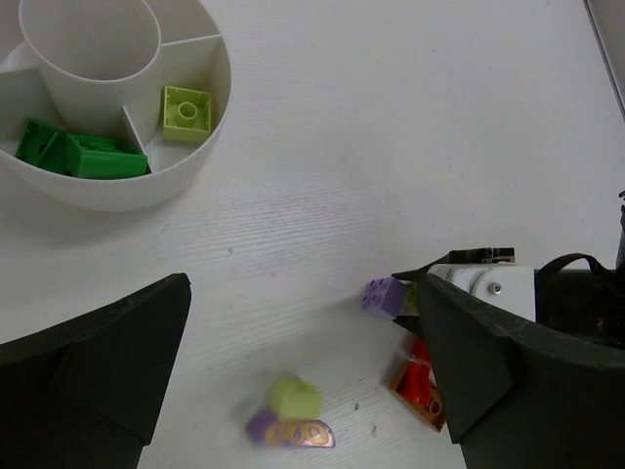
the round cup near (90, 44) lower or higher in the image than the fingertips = higher
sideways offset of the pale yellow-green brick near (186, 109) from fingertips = 3.4 inches to the left
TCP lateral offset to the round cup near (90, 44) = 5.2 inches to the left
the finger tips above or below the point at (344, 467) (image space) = above
